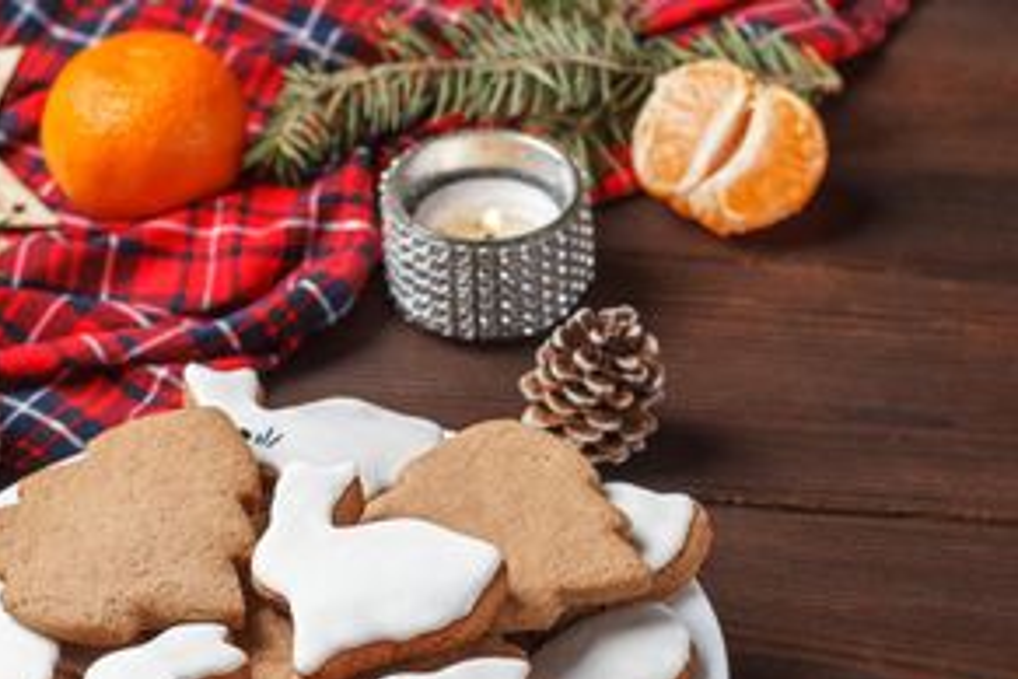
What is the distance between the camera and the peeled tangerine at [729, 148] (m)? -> 1.05 m
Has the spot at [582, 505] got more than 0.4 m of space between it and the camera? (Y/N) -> Y
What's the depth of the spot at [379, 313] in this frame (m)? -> 1.03 m
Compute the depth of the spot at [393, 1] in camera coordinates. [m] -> 1.12 m
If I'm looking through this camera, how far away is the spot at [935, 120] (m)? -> 1.10 m
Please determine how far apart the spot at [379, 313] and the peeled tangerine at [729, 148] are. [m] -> 0.11 m
